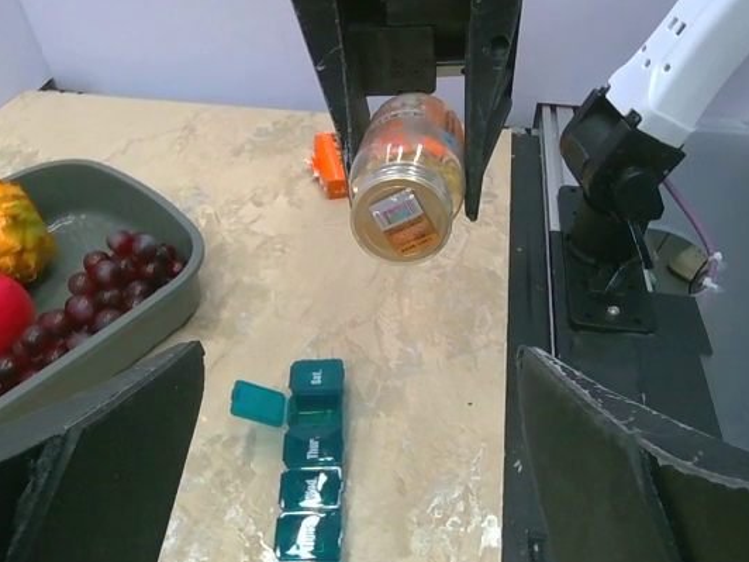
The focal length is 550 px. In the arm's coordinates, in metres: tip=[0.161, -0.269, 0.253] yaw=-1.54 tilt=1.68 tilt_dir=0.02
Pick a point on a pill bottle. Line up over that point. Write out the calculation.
Pill bottle: at (406, 175)
Spot straight below the gripper: below the image
Error right in the image ≈ 0.016 m
Error up in the image ≈ 0.082 m
Image right, in the arm's axes = (cos(yaw), sin(yaw)) = (cos(-1.54), sin(-1.54)) = (0.031, -1.000)
Image up, in the arm's axes = (-sin(yaw), cos(yaw)) = (1.000, 0.031)
Move = error right × image right + error up × image up = 0.016 × (0.031, -1.000) + 0.082 × (1.000, 0.031) = (0.082, -0.013) m
Target = tip + move = (0.161, -0.269) + (0.082, -0.013) = (0.243, -0.282) m
Length of the move = √(0.082² + (-0.013)²) = 0.083 m
Already lined up (within 0.02 m)? 0.083 ≥ 0.02, so no
